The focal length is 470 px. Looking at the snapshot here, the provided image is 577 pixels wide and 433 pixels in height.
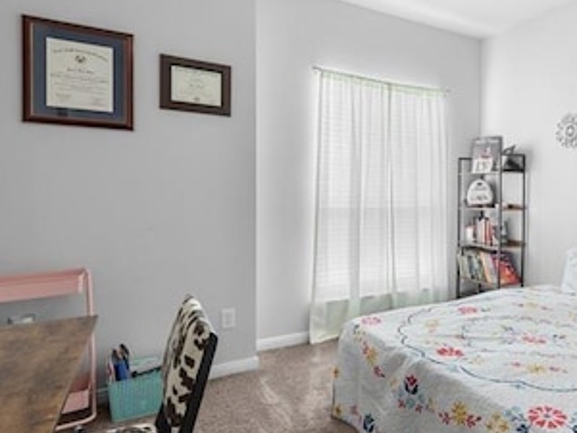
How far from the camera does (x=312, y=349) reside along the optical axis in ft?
12.1

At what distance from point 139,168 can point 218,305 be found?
961 mm

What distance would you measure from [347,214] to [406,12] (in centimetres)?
182

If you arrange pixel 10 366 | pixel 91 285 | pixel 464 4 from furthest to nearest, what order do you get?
pixel 464 4, pixel 91 285, pixel 10 366

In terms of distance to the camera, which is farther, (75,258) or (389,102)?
(389,102)

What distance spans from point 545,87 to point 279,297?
2.80m

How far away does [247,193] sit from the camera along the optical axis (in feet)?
10.8

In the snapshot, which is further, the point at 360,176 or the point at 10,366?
the point at 360,176

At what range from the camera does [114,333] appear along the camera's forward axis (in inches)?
119

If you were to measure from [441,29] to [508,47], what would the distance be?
2.15 ft

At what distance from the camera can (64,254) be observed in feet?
9.68

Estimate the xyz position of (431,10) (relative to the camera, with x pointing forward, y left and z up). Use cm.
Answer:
(375, -122, 176)

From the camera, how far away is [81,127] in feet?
9.70

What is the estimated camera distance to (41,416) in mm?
1163

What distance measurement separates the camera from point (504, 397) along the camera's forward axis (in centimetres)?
155

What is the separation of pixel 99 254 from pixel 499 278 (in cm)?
291

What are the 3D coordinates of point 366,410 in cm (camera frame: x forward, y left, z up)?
(228, -40, -94)

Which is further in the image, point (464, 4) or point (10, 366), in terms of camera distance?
point (464, 4)

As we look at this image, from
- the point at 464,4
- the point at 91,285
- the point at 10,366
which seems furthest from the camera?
the point at 464,4

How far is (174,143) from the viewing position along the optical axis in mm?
3124

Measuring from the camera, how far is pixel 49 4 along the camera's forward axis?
2877mm

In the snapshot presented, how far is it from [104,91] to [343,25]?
74.5 inches

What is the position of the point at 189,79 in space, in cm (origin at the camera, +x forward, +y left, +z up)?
(311, 55, 85)
